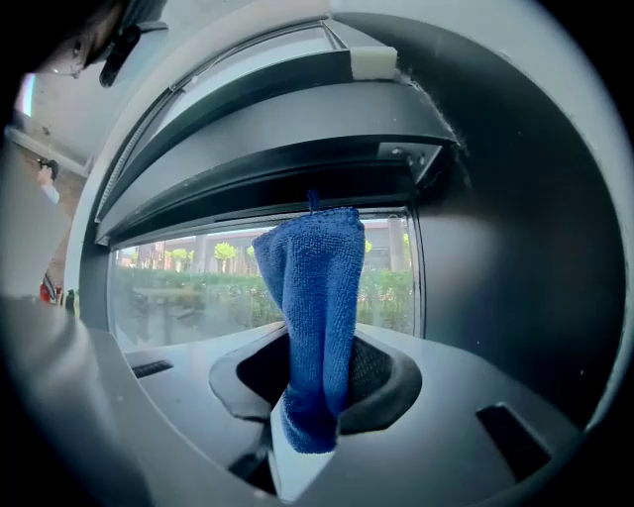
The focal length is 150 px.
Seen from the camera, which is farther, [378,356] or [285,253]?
[285,253]

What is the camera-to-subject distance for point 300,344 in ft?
0.251

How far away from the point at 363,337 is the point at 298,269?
51 millimetres

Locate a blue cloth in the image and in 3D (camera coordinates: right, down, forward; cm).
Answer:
(314,297), at (-0.1, 2.5, 7.8)

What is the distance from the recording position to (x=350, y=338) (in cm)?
7.3

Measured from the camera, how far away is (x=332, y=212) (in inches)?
3.22

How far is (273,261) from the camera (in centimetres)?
8.9

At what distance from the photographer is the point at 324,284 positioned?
7.8cm

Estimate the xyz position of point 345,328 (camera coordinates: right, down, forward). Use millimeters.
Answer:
(15, 41, 73)

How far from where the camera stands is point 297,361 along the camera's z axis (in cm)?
7.6

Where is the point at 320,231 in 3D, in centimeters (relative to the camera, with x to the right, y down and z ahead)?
(0.2, -1.1, 8.0)

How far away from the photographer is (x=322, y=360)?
0.245 feet

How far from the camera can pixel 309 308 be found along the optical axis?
77 millimetres

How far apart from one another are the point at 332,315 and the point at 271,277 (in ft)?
0.141

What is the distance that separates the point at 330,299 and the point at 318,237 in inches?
1.33

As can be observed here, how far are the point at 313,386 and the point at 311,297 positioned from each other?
5.8cm
